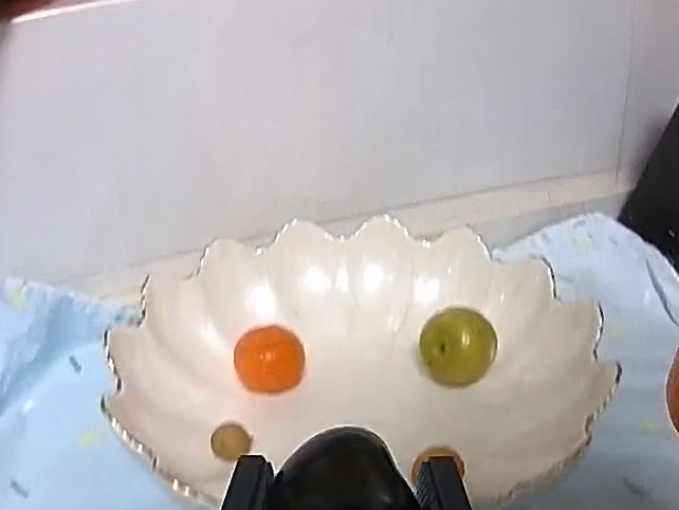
> Would turning the camera right swing it away from or toward the green fruit at [460, 341]?
Toward
> Gust hitting the green fruit at [460, 341] on its outward-facing side: would it move left or right in the photo?
Left
